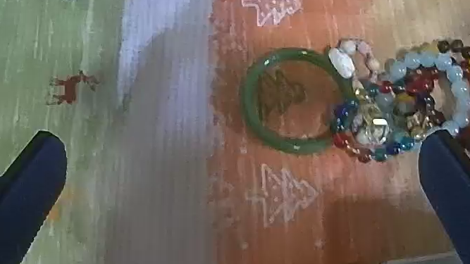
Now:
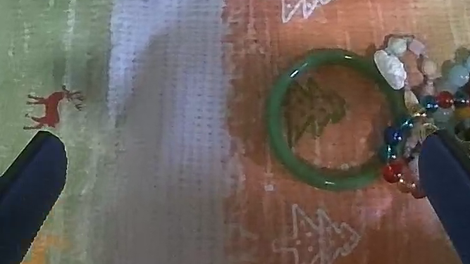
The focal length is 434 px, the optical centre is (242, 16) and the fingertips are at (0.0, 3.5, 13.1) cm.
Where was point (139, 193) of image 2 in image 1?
[139, 155]
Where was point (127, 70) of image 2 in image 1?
[133, 59]
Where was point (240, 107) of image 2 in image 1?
[222, 89]
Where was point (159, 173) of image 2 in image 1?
[156, 138]
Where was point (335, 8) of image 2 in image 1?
[299, 17]
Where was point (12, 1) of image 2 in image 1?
[38, 3]
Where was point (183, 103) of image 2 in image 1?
[176, 85]
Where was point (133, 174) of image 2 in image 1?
[135, 139]
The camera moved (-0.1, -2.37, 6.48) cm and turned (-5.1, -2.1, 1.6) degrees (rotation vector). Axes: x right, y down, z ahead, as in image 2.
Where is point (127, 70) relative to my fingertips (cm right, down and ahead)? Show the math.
In image 1: (133, 59)
Lens distortion: small
Without the rotation = (133, 59) rotated by (5.1, 2.1, -1.6) degrees = (151, 23)
Disparity in y = 23 - 70 = -47 px
Pixels from centre = 23 - 16 = 7 px
Depth = (focal length × move down - pixels from centre × move ahead) / disparity = (434 × (-2.37) - 7 × 6.48) / (-47) = (-1028.58 - 45.36) / (-47) = -1073.94 / (-47) = 22.8 cm
Right of the camera ≈ -6.2 cm
Down from the camera ≈ 3.0 cm
Offset = (right, down, depth) - fingertips = (-6.2, 3.0, 22.8) - (0.0, 3.5, 13.1) = (-6.2, -0.5, 9.7) cm
If I closed now, would that point be between the fingertips? no
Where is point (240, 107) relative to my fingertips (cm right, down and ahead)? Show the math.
In image 1: (222, 89)
Lens distortion: small
Without the rotation = (222, 89) rotated by (5.1, 2.1, -1.6) degrees = (240, 50)
Disparity in y = 50 - 107 = -57 px
Pixels from centre = 50 - 16 = 34 px
Depth = (focal length × move down - pixels from centre × move ahead) / disparity = (434 × (-2.37) - 34 × 6.48) / (-57) = (-1028.58 - 220.32) / (-57) = -1248.9 / (-57) = 21.9 cm
Right of the camera = (x - centre x) × depth / focal length = (240 - 242) × 21.9 / 434 = -0.1 cm
Down from the camera = (y - centre y) × depth / focal length = (107 - 16) × 21.9 / 434 = 4.6 cm
Offset = (right, down, depth) - fingertips = (-0.1, 4.6, 21.9) - (0.0, 3.5, 13.1) = (-0.1, 1.1, 8.8) cm
If I closed now, would that point be between the fingertips? no
